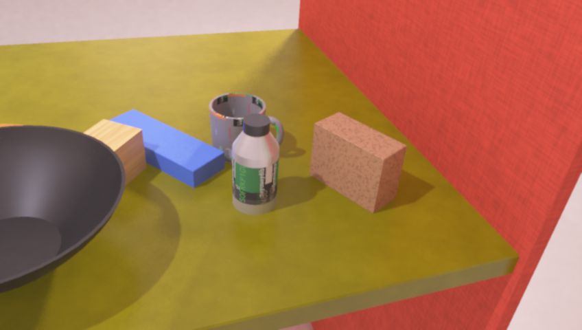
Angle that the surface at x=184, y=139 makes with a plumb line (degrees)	90°
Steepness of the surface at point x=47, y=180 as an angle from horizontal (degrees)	43°
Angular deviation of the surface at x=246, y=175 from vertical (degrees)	0°
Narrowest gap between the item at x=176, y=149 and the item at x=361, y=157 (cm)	11.3 cm
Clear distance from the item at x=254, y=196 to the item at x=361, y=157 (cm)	6.5 cm
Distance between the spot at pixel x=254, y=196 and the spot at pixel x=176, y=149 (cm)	14.1 cm
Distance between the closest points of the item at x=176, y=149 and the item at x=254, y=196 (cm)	4.6 cm
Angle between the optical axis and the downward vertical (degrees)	56°
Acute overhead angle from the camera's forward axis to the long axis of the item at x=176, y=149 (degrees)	57°
